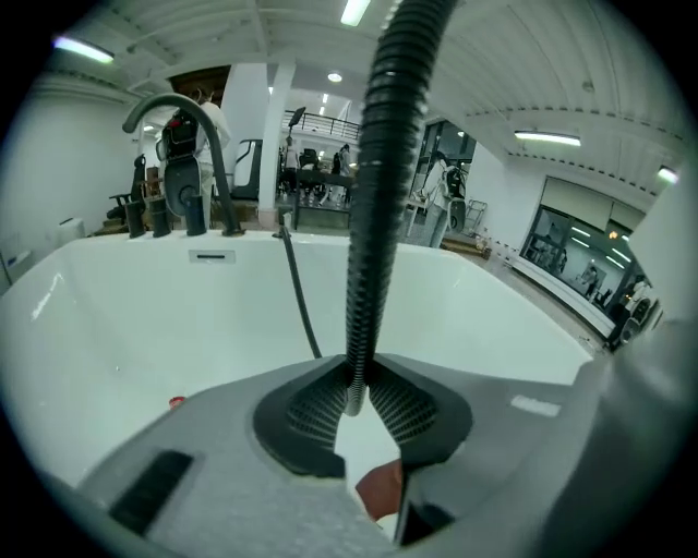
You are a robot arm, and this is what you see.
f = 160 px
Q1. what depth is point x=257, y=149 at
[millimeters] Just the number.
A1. 2073

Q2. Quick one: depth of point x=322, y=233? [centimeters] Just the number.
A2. 237.3

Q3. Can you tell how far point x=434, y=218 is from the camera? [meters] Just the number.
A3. 2.087

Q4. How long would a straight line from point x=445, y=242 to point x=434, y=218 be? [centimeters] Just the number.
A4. 131.6

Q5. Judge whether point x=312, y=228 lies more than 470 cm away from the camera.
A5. No.

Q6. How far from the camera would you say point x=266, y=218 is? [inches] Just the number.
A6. 86.1

